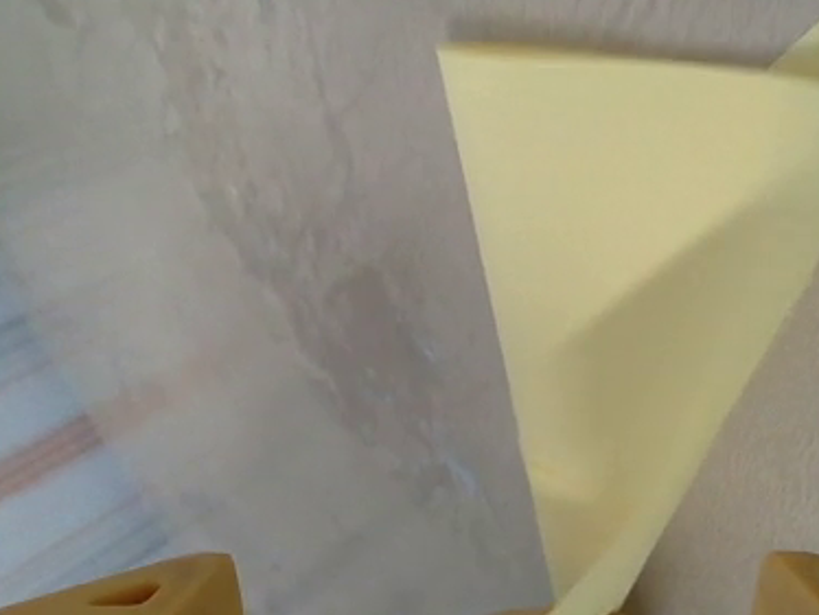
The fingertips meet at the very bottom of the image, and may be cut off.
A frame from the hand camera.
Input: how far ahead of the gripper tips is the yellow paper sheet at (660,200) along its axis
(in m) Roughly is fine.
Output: 0.07m
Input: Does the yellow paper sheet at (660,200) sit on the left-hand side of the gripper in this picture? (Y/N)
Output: N
